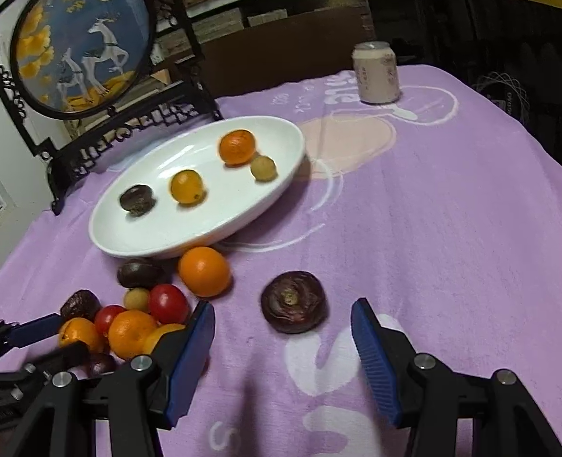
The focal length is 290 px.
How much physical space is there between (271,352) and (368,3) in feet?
3.515

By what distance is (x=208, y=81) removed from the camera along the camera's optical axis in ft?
3.645

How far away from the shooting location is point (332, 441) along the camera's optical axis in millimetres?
113

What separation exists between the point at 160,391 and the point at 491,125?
1.238 feet

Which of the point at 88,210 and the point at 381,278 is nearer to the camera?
the point at 381,278

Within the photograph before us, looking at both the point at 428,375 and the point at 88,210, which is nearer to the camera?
the point at 428,375

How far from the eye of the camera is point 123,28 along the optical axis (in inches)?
14.83

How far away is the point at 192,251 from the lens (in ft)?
0.675

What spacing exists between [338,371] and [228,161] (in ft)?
0.839

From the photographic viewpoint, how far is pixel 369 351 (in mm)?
94

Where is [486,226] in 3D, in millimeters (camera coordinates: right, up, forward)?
(148, 2, 174)

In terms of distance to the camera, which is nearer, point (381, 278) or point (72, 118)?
point (381, 278)

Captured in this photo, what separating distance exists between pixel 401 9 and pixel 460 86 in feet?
2.136

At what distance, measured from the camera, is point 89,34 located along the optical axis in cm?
35.4

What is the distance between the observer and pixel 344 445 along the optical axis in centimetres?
10.9

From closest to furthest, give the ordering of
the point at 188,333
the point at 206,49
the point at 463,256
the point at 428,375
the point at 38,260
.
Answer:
the point at 428,375, the point at 188,333, the point at 463,256, the point at 38,260, the point at 206,49

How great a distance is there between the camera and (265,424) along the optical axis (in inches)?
5.14

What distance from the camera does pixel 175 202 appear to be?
1.032ft

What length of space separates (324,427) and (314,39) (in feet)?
3.804

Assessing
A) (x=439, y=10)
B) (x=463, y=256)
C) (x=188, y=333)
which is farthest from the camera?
(x=439, y=10)

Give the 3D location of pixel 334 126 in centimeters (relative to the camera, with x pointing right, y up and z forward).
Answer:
(7.0, 13.3, 36.1)

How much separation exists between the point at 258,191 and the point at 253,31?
1004 mm

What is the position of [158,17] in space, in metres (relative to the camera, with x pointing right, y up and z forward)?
(-0.219, 0.374, 0.389)
